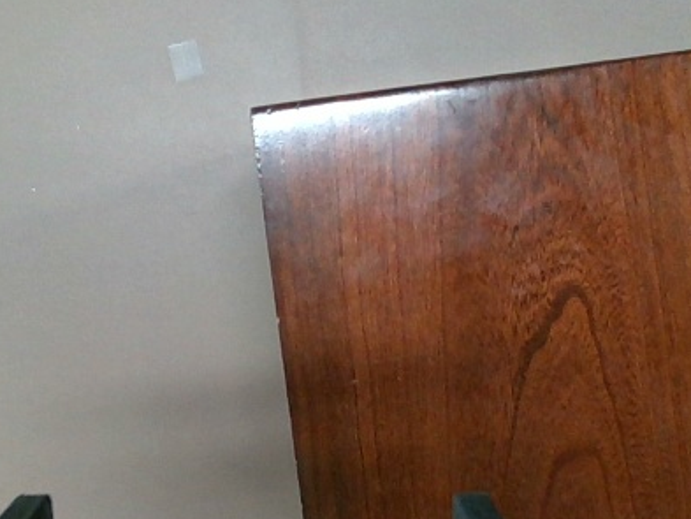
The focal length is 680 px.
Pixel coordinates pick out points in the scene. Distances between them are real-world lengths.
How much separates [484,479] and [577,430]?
54 mm

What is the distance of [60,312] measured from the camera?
0.528 m

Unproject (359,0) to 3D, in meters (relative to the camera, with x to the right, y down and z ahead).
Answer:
(0.009, -0.196, 0.525)

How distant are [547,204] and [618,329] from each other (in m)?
0.074

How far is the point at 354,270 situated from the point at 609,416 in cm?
15.3

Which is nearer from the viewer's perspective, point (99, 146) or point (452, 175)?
point (452, 175)

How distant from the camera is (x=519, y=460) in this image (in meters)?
0.362

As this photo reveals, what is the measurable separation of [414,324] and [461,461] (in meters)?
0.077

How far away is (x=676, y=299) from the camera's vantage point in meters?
0.362

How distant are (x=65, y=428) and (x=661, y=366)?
435mm

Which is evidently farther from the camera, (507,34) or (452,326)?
(507,34)

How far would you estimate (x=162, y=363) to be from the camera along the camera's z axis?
0.538 metres

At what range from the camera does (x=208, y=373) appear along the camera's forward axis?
21.31 inches

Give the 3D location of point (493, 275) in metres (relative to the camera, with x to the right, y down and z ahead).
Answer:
(0.073, 0.008, 0.350)

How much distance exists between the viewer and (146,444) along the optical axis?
1.780 ft

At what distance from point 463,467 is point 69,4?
435 millimetres

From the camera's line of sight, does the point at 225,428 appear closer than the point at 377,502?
No

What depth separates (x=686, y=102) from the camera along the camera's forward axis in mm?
354

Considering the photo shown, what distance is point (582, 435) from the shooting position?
14.33 inches

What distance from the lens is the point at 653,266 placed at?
35.9 cm

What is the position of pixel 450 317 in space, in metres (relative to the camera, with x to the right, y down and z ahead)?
(0.052, 0.029, 0.350)
